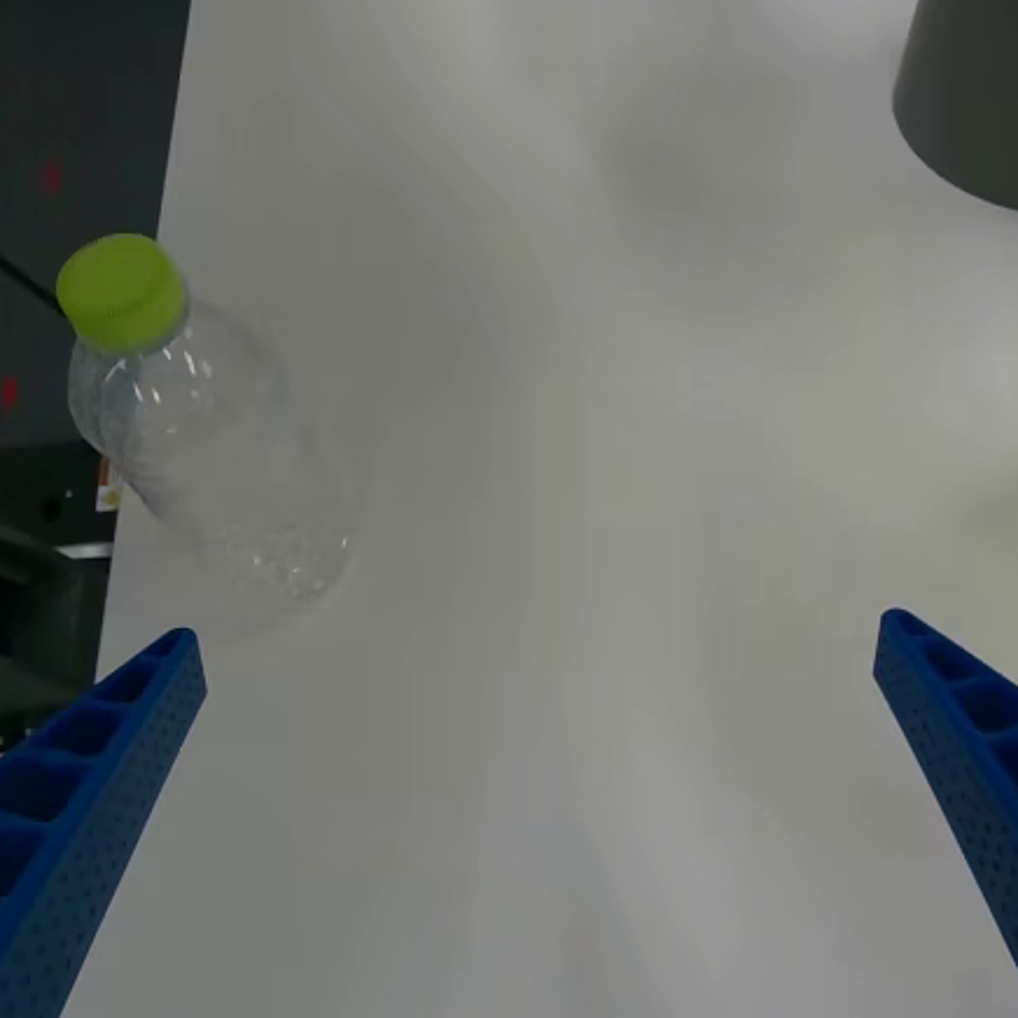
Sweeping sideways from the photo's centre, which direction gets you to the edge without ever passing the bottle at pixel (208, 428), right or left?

Right.

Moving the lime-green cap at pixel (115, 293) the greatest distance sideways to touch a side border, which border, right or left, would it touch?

Right.

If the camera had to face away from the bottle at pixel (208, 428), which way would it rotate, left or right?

Right.

